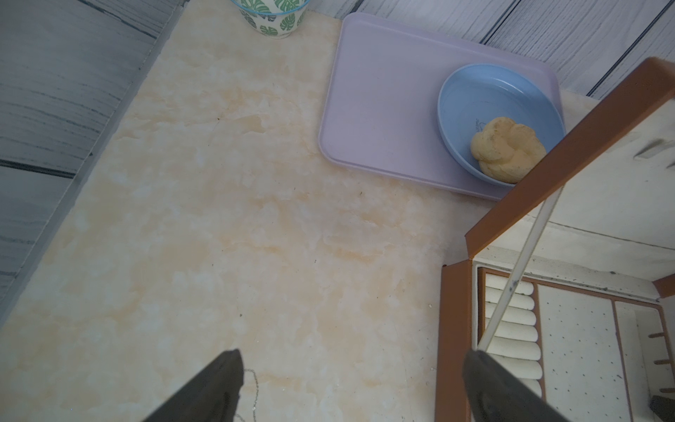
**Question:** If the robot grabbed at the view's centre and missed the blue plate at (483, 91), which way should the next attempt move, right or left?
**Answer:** right

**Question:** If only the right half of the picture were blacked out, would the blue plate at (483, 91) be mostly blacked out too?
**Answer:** yes

